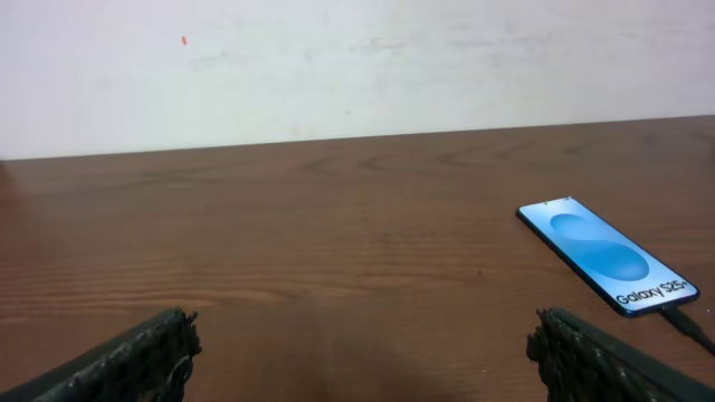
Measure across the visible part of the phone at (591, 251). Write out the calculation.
Physical span ~ 15.3 cm
Edge pixels: (527, 205), (665, 305)
Span in pixels = sqrt((665 - 527)**2 + (305 - 205)**2) = 170 px
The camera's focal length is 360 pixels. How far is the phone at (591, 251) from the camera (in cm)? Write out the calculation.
Depth = focal length * physical span / span in pixels = 360 * 15.3 / 170 = 32.4 cm
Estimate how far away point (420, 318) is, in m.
0.297
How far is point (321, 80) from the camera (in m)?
0.564
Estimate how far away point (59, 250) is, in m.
0.389
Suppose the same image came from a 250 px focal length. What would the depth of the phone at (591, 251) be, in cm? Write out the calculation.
Depth = focal length * physical span / span in pixels = 250 * 15.3 / 170 = 22.5 cm
